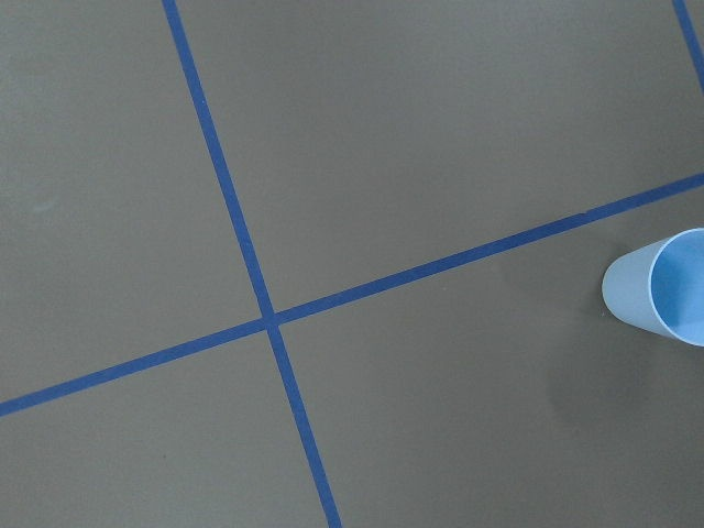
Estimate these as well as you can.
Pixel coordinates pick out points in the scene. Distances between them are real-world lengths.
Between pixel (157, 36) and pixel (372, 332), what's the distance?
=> About 29.5 centimetres.
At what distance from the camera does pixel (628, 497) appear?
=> Looks like 41.2 centimetres.
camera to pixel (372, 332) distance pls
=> Around 41.0 centimetres.
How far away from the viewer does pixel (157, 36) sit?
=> It's roughly 41.1 centimetres from the lens.
